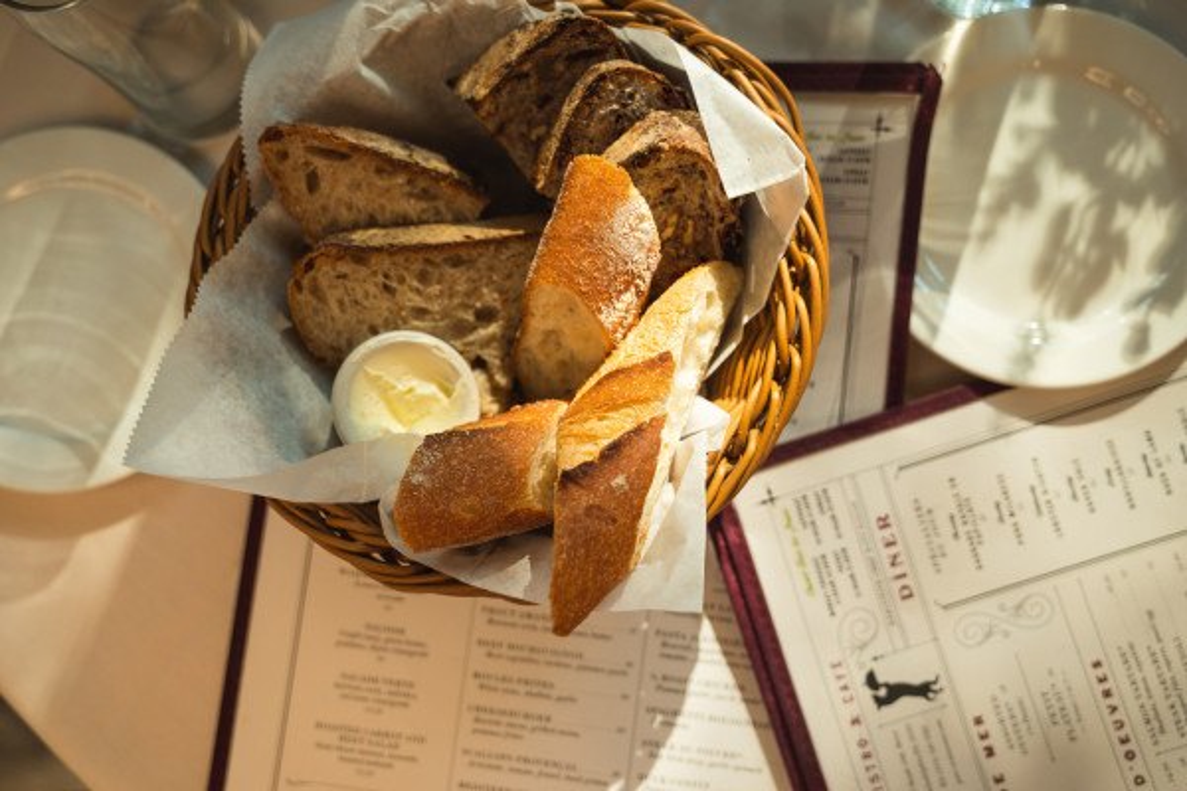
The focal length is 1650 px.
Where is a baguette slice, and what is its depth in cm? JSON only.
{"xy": [628, 439], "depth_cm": 63.3}
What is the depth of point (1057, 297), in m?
0.77
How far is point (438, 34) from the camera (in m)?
0.72
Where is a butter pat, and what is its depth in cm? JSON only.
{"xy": [402, 388], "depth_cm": 70.4}
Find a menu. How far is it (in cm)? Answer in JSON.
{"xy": [865, 226], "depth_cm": 77.0}
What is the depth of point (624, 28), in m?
0.72
